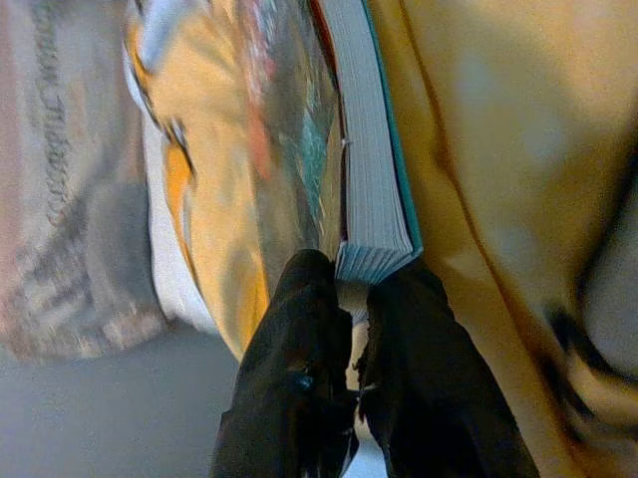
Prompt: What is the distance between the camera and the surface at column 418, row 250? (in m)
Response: 0.077m

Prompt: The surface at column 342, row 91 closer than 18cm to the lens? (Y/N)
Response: Y

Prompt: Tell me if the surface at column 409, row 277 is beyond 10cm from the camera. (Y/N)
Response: N

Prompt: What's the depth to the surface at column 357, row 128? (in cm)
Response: 8.4cm

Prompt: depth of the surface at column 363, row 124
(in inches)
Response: 3.3in

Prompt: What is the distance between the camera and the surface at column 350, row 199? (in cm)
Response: 8.0cm

